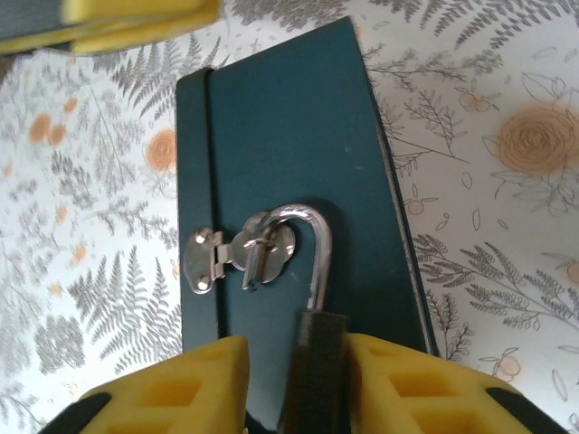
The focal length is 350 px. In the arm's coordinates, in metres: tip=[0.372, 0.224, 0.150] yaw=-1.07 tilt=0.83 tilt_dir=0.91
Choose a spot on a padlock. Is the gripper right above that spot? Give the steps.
Padlock: at (312, 402)
Where the gripper would land: (385, 337)
Gap right in the image ≈ 0.011 m (measured in the arm's xy plane; from this camera angle, the point appears left of the landing spot)
Gap up in the image ≈ -0.009 m
Image right, in the arm's axes = (cos(yaw), sin(yaw)) = (cos(-1.07), sin(-1.07)) = (0.480, -0.877)
Image up, in the arm's axes = (-sin(yaw), cos(yaw)) = (0.877, 0.480)
Move = gap right × image right + gap up × image up = 0.011 × (0.480, -0.877) + (-0.009) × (0.877, 0.480) = (-0.003, -0.014) m
Target = tip + move = (0.372, 0.224) + (-0.003, -0.014) = (0.369, 0.210) m
Length of the move = √((-0.003)² + (-0.014)²) = 0.014 m
Lined up (within 0.02 m)? 0.014 < 0.02, so yes
